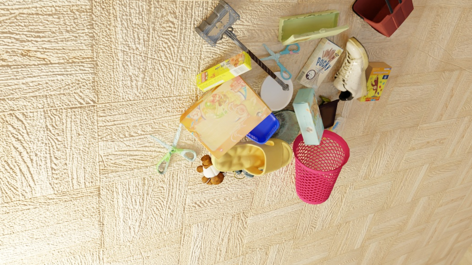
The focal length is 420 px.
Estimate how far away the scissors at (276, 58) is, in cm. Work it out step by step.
Edges: (263, 46), (300, 46)
Actual span parallel to the image plane ≈ 10.1 cm
Span in the image = 300 - 263 = 37 px
Depth = focal length * actual span / span in the image = 420 * 10.1 / 37 = 114.6 cm
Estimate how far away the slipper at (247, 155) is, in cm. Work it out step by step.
Edges: (212, 162), (293, 153)
Actual span parallel to the image plane ≈ 23.9 cm
Span in the image = sqrt((293 - 212)^2 + (162 - 153)^2) = 81 px
Depth = focal length * actual span / span in the image = 420 * 23.9 / 81 = 123.9 cm
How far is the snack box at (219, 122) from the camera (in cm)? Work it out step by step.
Edges: (197, 139), (253, 90)
Actual span parallel to the image plane ≈ 19.8 cm
Span in the image = sqrt((253 - 197)^2 + (139 - 90)^2) = 74 px
Depth = focal length * actual span / span in the image = 420 * 19.8 / 74 = 112.4 cm
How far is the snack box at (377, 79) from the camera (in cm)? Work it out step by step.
Edges: (381, 61), (366, 101)
Actual span parallel to the image plane ≈ 14.2 cm
Span in the image = sqrt((381 - 366)^2 + (101 - 61)^2) = 43 px
Depth = focal length * actual span / span in the image = 420 * 14.2 / 43 = 138.7 cm
